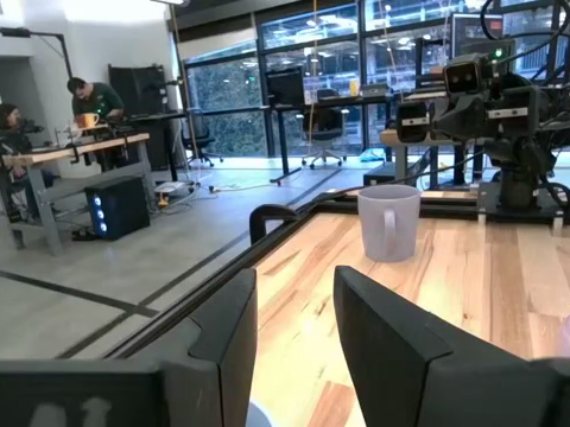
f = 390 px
depth from camera for the surface at [6, 34]
(in meters)
Answer:
4.37 meters
From the camera, how far is the surface at [89, 99], in meters?
Answer:
3.46 meters
At what distance from the camera does the surface at [32, 97] appear, in meters?
Answer:
4.68 meters
How much deeper does the surface at [140, 39] sit in the image than the surface at [80, 369], in meters?
Answer:
5.08 meters
The surface at [89, 99] to the surface at [6, 34], how far, in meters?
Answer:
2.08 meters
The surface at [140, 39] to the surface at [80, 369], how far, in meters?
Answer:
5.94 meters
How far does the surface at [32, 97] sit from the surface at [263, 161], in meters?
Answer:
3.12 meters
Find the depth of the surface at [162, 146]. (in meters)
Answer:
5.06 meters
